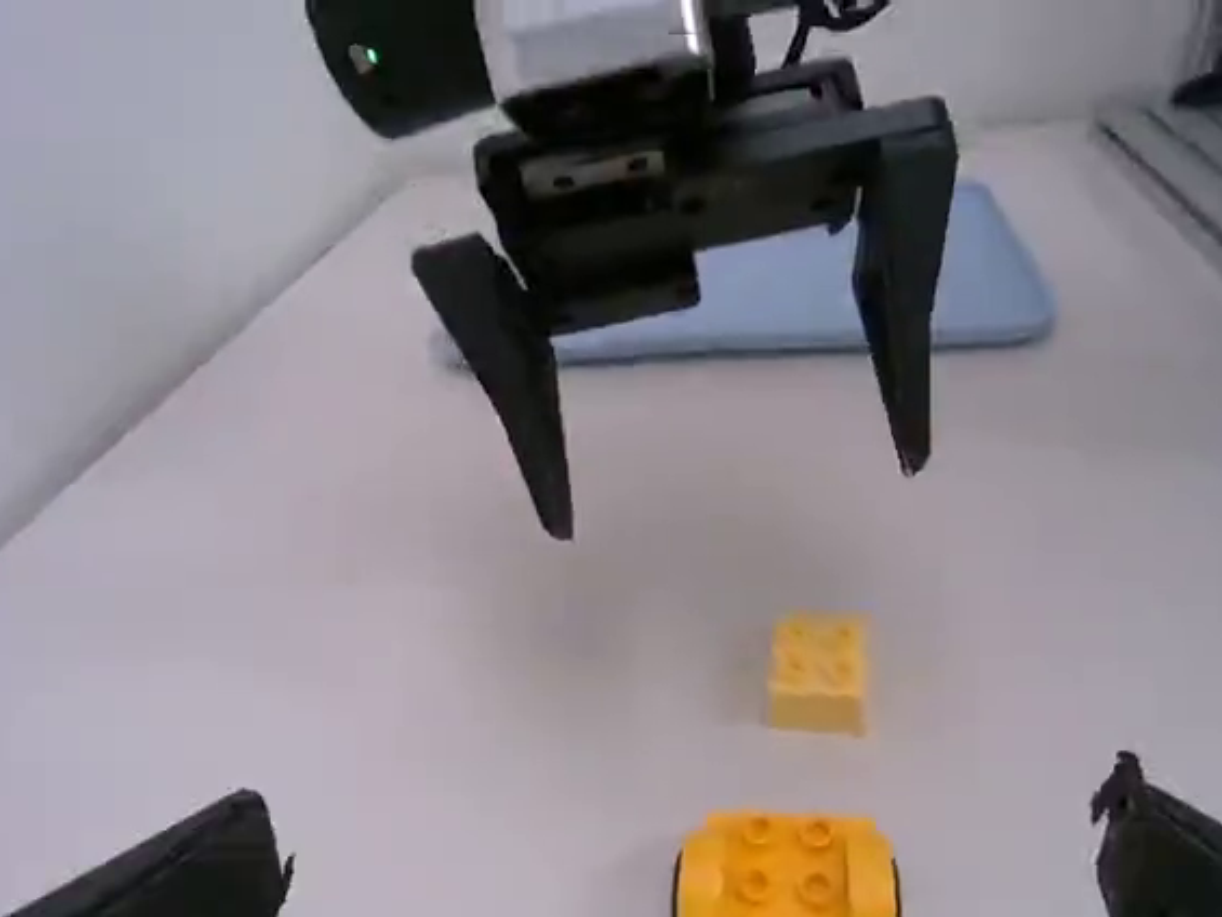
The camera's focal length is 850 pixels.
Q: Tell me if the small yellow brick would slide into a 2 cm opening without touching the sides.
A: no
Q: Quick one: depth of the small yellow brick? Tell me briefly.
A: The range from the camera to the small yellow brick is 28.5 cm.
